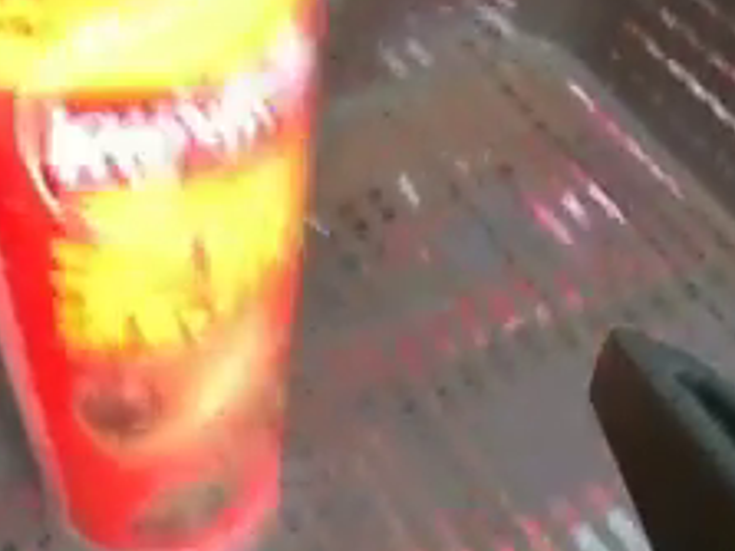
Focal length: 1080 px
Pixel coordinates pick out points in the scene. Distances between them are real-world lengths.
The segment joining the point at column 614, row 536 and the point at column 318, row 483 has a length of 3in.
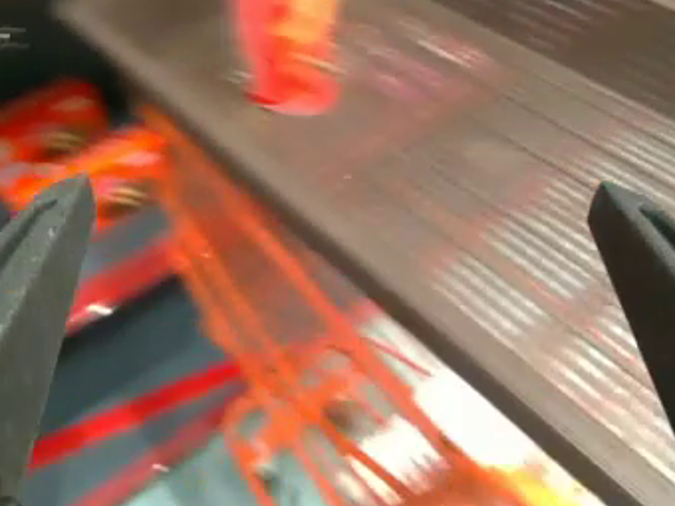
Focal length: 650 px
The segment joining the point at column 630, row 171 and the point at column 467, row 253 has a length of 6in.
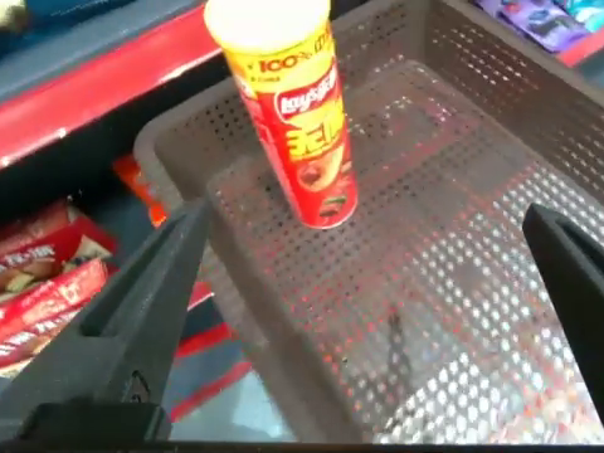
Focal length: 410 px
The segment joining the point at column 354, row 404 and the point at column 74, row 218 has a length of 21in.
